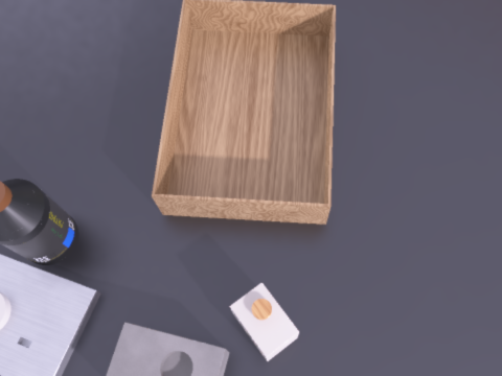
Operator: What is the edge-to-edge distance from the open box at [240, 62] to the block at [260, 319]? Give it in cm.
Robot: 8.6
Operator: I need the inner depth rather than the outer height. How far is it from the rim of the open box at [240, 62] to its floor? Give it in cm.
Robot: 5.9
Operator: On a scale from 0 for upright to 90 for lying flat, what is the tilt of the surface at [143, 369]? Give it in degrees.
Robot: 90
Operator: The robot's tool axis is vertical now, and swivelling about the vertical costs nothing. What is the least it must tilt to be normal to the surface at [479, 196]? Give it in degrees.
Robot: 0
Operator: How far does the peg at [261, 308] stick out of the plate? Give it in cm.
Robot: 0.7
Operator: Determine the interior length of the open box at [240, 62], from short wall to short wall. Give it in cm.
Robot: 26.9
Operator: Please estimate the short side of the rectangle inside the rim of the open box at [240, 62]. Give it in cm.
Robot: 19.0
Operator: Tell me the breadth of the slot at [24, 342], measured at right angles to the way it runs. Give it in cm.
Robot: 0.8
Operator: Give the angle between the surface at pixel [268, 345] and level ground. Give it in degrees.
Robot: 1
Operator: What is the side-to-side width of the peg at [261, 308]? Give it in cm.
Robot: 2.1
